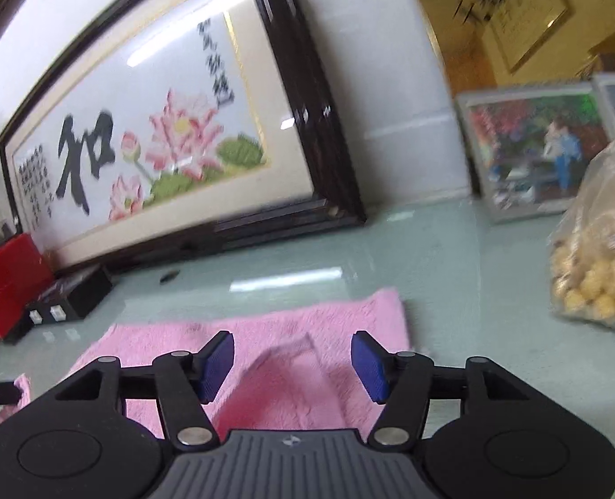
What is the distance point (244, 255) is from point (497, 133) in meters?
0.368

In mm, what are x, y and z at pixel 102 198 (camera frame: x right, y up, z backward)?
(-355, 92, -497)

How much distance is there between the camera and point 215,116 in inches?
16.03

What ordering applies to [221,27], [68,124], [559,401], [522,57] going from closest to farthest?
[559,401]
[522,57]
[221,27]
[68,124]

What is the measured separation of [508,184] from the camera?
0.314m

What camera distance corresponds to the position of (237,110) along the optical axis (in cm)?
39.6

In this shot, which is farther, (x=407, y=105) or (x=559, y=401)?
(x=407, y=105)

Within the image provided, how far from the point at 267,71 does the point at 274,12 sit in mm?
84

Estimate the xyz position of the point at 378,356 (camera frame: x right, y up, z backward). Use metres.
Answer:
(0.023, -0.034, -0.102)

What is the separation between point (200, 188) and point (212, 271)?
0.379 feet

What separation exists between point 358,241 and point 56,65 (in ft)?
2.236

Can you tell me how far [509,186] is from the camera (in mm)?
313

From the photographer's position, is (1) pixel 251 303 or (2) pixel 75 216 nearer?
(1) pixel 251 303

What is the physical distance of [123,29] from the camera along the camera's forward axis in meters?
0.404

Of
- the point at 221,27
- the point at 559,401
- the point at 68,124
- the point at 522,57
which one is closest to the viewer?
the point at 559,401

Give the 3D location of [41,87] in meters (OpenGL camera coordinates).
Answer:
(-0.572, 0.364, -0.482)

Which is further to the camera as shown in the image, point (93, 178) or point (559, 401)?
point (93, 178)

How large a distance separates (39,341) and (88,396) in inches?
18.21

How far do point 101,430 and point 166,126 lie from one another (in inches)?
18.50

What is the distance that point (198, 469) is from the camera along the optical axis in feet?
0.146

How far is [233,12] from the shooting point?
0.358m

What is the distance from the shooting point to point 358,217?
0.391m

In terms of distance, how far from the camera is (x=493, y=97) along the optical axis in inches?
12.46
